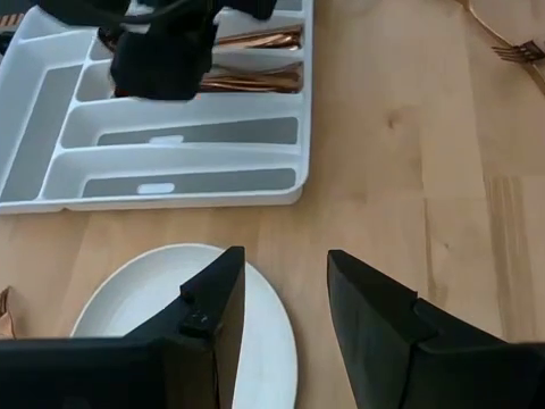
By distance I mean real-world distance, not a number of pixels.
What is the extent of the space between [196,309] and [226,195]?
25.4 cm

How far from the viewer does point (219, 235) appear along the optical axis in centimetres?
35.0

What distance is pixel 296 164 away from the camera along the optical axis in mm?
360

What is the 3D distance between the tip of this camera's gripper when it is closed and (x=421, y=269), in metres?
0.223

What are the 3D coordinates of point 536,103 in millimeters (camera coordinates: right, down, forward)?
(237, -91, 338)

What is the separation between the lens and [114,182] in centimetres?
40.0

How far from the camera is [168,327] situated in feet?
0.201

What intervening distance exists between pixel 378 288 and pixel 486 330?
242mm

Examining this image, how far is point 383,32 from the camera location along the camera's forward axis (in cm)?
41.2

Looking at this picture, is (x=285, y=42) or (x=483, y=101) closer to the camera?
(x=483, y=101)

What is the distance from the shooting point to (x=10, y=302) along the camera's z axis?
0.368 m

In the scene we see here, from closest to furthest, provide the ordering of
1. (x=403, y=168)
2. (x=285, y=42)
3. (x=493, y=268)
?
(x=493, y=268) < (x=403, y=168) < (x=285, y=42)

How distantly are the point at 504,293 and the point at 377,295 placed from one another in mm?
256

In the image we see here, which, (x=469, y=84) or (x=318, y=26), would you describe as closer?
(x=469, y=84)

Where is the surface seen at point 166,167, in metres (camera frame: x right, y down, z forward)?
(-0.112, -0.039, 0.385)

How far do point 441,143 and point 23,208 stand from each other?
1.359 ft

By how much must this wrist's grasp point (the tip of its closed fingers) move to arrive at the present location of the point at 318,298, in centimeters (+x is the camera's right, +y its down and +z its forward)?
(3.2, 5.8, 19.7)

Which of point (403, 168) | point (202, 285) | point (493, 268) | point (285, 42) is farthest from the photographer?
point (285, 42)

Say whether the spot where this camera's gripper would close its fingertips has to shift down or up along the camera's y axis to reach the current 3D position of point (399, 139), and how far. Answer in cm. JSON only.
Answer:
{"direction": "up", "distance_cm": 8.2}

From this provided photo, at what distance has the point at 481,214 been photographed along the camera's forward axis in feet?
1.009

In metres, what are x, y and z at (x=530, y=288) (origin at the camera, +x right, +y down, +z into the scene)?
(0.191, 0.062, 0.277)

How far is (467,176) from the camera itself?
0.323 metres

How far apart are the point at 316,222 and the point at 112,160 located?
8.76 inches

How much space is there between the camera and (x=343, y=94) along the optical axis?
38.8 cm

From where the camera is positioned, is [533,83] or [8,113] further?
[8,113]

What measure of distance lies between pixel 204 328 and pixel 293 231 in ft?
0.908

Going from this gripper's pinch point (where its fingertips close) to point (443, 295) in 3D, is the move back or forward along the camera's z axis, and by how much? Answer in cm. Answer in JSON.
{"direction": "forward", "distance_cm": 17.8}
